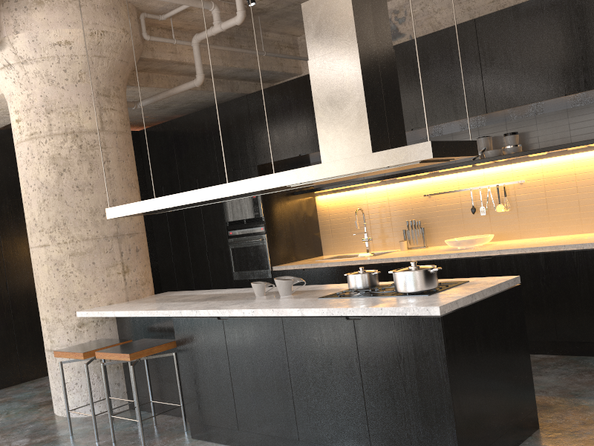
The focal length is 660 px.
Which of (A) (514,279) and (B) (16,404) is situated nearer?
(A) (514,279)

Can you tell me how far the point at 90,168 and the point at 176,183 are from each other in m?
3.07

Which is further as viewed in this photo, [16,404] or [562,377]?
[16,404]

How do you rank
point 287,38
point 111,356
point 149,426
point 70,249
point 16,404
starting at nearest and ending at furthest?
point 111,356 < point 149,426 < point 70,249 < point 16,404 < point 287,38

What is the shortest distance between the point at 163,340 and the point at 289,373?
1373mm

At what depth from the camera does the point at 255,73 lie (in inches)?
322

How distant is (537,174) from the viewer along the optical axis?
672cm

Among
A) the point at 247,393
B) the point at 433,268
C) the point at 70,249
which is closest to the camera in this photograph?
the point at 433,268

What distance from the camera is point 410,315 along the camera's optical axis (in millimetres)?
3422

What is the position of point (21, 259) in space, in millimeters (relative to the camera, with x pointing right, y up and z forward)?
(-3314, -442, 7806)

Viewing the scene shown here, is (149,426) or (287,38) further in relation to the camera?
(287,38)

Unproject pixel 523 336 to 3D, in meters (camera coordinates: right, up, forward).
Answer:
(1.38, -0.69, 4.03)

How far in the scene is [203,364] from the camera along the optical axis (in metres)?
4.56

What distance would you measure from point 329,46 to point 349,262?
351cm

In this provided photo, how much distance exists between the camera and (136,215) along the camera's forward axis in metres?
5.76

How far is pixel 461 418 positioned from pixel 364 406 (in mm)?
552

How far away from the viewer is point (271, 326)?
4091mm

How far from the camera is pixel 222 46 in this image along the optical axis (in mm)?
6971

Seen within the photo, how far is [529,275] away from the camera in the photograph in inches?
229

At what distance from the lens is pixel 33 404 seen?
6489 millimetres

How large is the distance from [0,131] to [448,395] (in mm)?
6495

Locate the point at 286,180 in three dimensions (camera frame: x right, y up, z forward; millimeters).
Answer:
(-69, 270, 4182)

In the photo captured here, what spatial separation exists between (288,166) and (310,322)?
4.59 meters
